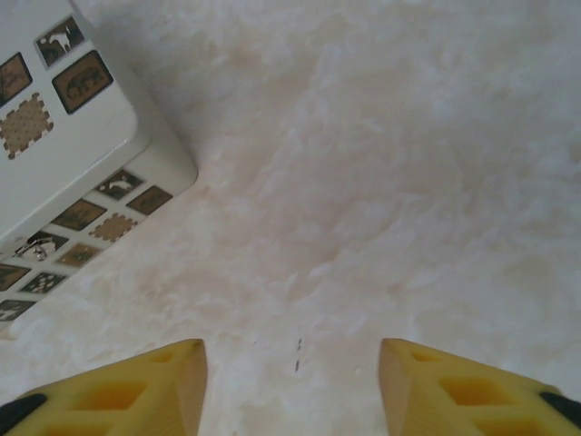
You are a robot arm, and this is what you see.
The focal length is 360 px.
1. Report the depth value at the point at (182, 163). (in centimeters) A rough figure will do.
Its depth is about 28 centimeters.
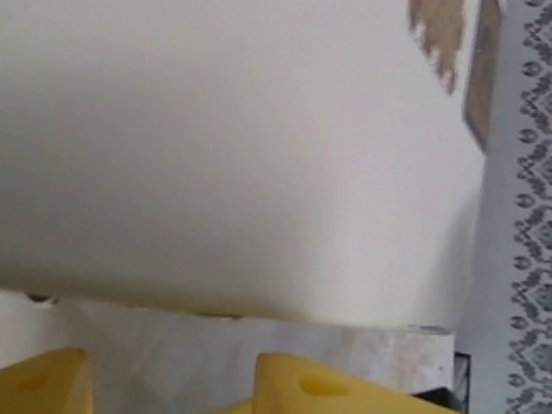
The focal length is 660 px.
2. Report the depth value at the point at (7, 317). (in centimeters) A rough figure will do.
Its depth is about 15 centimeters.
